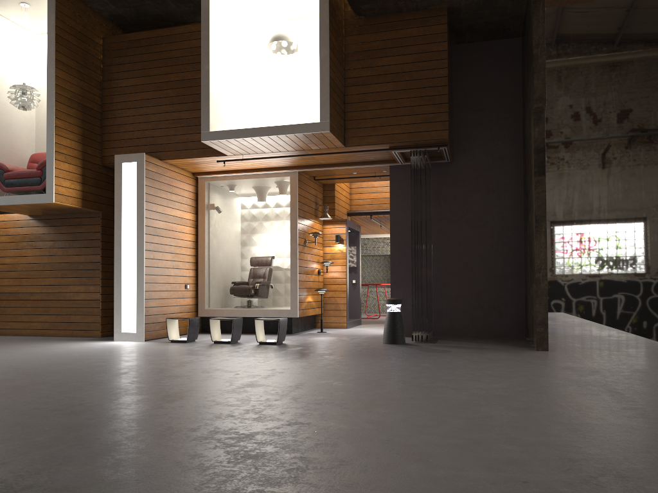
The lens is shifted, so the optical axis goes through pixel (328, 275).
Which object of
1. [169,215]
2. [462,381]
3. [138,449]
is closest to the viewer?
[138,449]

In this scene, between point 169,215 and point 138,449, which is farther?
point 169,215

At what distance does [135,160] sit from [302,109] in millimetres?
2958

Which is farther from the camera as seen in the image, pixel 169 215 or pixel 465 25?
pixel 169 215

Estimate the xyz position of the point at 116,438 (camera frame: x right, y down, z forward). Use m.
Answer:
(-1.20, 0.92, 3.22)

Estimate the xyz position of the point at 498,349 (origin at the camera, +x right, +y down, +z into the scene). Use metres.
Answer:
(2.32, 1.02, 7.75)

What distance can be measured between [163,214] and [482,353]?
230 inches

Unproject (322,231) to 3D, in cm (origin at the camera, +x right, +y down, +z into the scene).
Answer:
(-14, -93, 1210)

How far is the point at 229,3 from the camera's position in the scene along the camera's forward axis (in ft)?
30.2

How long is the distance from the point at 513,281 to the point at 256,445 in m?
7.42

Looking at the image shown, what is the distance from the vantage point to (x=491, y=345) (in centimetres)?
838

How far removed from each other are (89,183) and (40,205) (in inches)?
34.9

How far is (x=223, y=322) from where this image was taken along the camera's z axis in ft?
36.0

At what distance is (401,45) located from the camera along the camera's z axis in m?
8.72

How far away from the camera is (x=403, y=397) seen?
4391 mm

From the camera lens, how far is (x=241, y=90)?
9676 millimetres

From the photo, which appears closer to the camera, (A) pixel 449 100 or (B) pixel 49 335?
(A) pixel 449 100

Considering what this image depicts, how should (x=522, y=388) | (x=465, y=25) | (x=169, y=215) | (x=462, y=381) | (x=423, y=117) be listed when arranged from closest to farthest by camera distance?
(x=522, y=388), (x=462, y=381), (x=423, y=117), (x=465, y=25), (x=169, y=215)

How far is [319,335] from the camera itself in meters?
10.3

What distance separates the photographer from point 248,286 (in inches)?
445

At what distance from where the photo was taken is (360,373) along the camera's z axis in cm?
560

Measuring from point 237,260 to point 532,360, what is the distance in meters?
7.33

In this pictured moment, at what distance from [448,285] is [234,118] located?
15.1 feet
